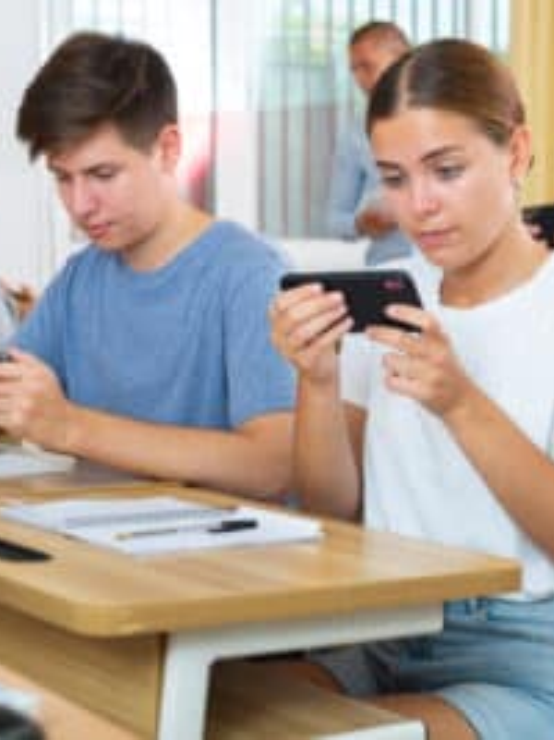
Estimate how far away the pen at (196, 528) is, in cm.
175.0
